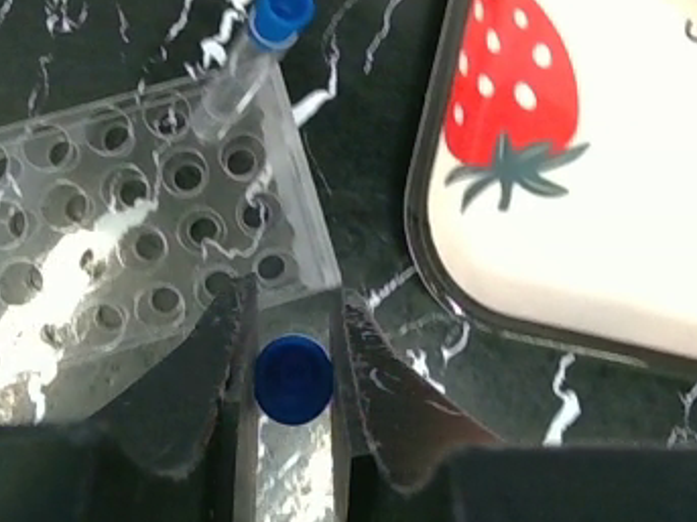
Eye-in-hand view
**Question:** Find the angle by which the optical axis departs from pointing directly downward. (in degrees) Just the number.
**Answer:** 10

